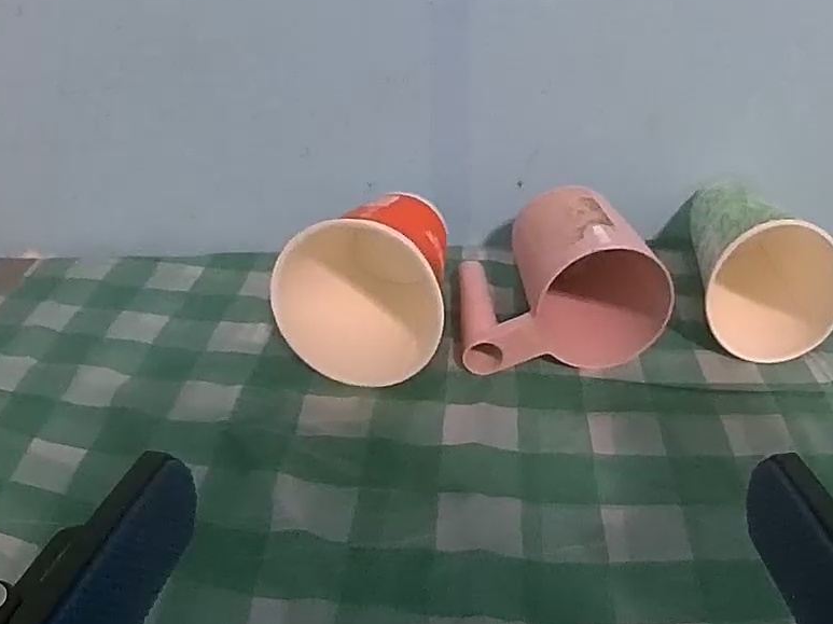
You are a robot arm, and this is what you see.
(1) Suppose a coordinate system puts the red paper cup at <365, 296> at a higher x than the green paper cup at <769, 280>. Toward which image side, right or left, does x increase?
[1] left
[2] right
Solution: 1
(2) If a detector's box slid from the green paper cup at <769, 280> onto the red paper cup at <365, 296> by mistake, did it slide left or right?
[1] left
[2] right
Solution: 1
